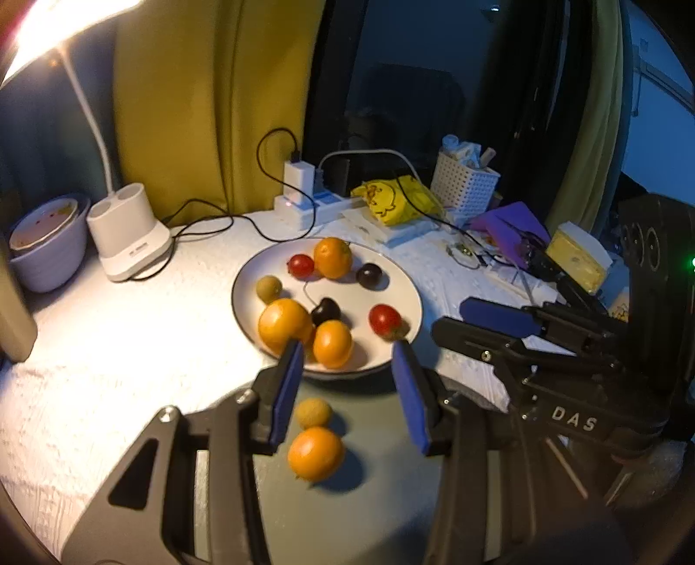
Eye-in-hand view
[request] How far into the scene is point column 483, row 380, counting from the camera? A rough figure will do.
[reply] 0.22 meters
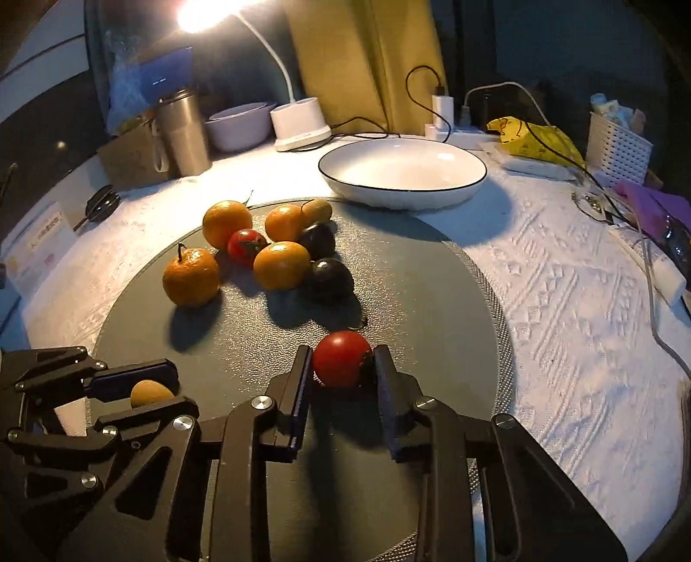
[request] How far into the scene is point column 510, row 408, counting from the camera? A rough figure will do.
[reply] 0.10 meters
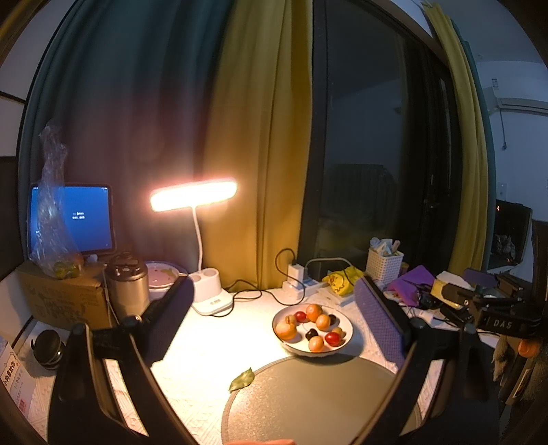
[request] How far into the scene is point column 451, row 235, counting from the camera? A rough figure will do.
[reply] 0.80 meters
